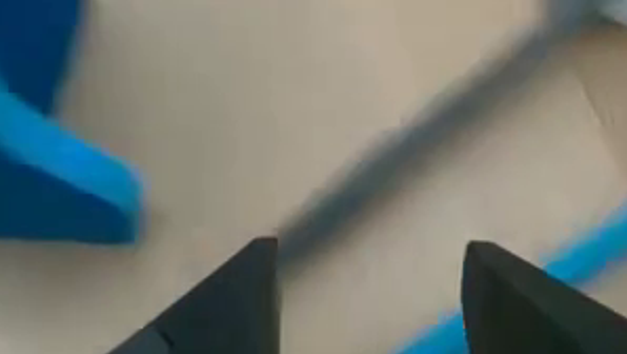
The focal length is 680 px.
How much further away from here is pixel (51, 237) than pixel (548, 312) (mm)? A rough figure will do. Format: JSON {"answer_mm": 135}
100 mm — is the grey brush at (480, 85) closer than that to the camera? Format: JSON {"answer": false}
What depth does the camera see pixel (352, 262) at (mm)? A rough figure will do. Format: JSON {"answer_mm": 208}
Which of pixel (268, 270) or pixel (331, 1) is the shorter distance from the camera? Format: JSON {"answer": "pixel (268, 270)"}
How far away does pixel (466, 22) sit from the point where this was shot (mm)? A rough figure will do. Format: JSON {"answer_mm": 230}
Estimate depth: pixel (320, 123). Use mm. A rough figure will do. Format: JSON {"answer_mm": 224}
